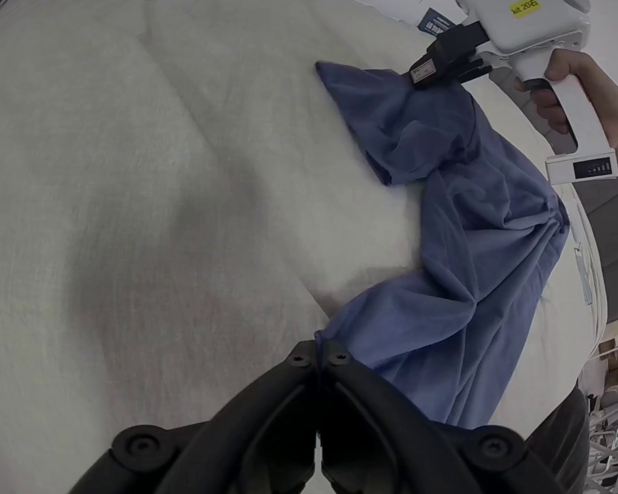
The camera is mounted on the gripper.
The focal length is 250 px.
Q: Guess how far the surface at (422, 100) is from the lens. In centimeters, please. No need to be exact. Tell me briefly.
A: Looking through the camera, the surface at (422, 100) is about 22 cm away.
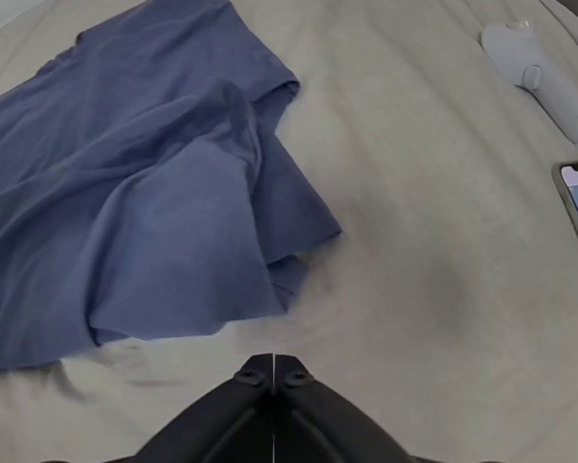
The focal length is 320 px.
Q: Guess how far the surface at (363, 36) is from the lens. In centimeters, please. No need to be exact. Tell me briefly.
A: Looking through the camera, the surface at (363, 36) is about 24 cm away.
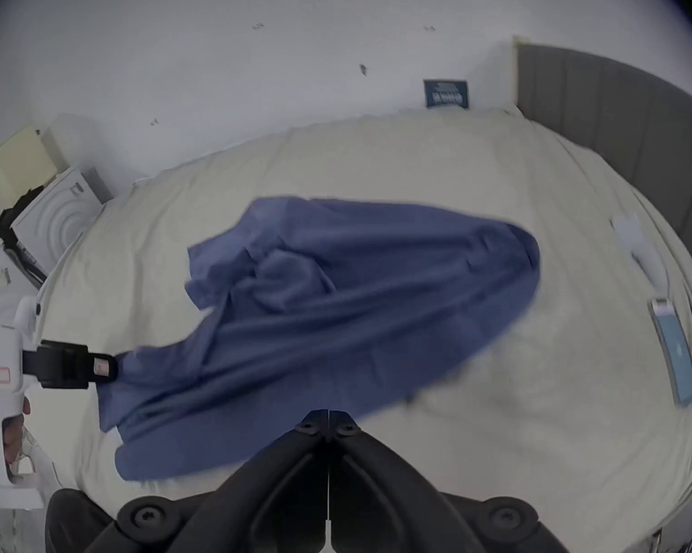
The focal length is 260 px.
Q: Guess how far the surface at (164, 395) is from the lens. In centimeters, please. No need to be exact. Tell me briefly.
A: Looking through the camera, the surface at (164, 395) is about 20 cm away.
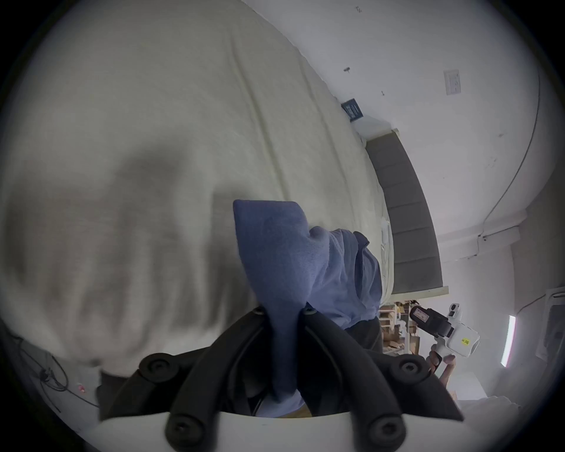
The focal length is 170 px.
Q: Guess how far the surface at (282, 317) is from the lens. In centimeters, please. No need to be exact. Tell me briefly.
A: Looking through the camera, the surface at (282, 317) is about 8 cm away.
